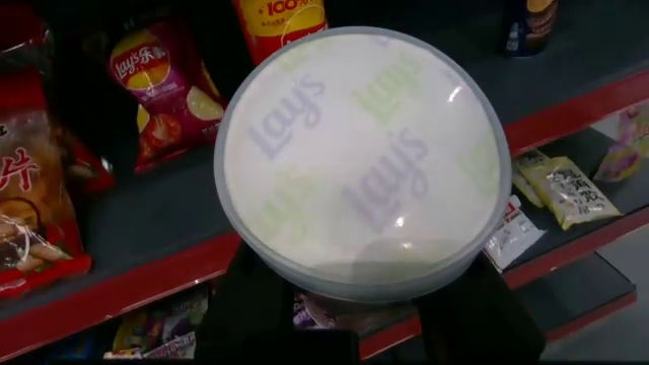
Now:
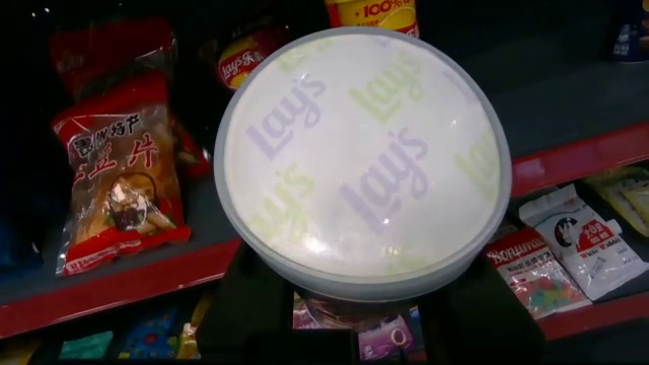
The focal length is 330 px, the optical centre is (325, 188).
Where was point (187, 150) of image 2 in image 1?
[81, 163]
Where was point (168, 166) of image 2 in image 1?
[56, 185]
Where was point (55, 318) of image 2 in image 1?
out of view
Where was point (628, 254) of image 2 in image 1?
[526, 225]
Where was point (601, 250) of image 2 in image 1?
[506, 224]
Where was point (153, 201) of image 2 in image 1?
[37, 230]
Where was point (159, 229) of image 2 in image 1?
[49, 263]
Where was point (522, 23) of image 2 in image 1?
[429, 17]
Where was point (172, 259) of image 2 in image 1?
[70, 296]
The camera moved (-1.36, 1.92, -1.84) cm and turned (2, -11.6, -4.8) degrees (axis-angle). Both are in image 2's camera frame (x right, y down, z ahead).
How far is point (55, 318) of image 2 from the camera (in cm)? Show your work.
Match in image 1: out of view, so can't triangulate
Depth ≈ 41.5 cm
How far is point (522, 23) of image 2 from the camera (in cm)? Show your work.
Match in image 1: (429, 17)
Lens distortion: small
Without the rotation = (429, 17) rotated by (-2, 11.6, 4.8) degrees = (521, 29)
Shift in y = 29 − 23 = 6 px, too small to triangulate
Depth ≈ 57.9 cm
